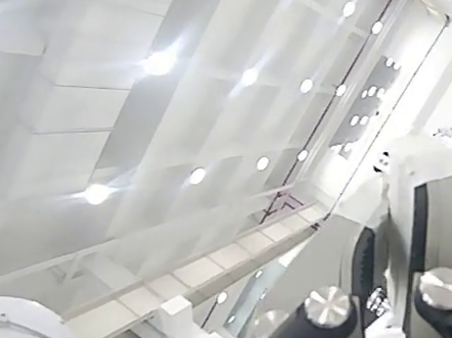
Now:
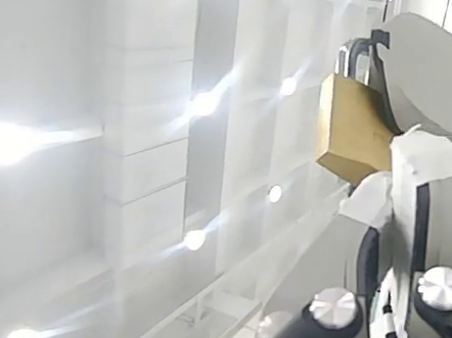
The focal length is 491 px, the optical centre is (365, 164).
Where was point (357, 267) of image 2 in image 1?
moved
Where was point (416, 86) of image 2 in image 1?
moved
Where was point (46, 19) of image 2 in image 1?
out of view
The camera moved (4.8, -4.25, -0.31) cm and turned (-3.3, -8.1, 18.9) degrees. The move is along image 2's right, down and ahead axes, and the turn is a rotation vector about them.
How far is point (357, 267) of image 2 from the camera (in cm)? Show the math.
Same point in image 1: it moved, so can't triangulate
Depth by eye ~ 11.7 cm
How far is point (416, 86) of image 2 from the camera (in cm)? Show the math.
Same point in image 1: it moved, so can't triangulate
Depth by eye ~ 22.2 cm
